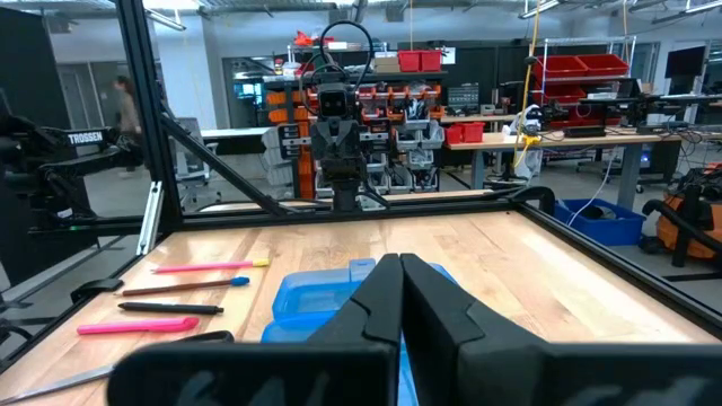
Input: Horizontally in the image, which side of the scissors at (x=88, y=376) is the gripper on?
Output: Right
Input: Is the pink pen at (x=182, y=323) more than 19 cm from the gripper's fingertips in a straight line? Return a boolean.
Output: True
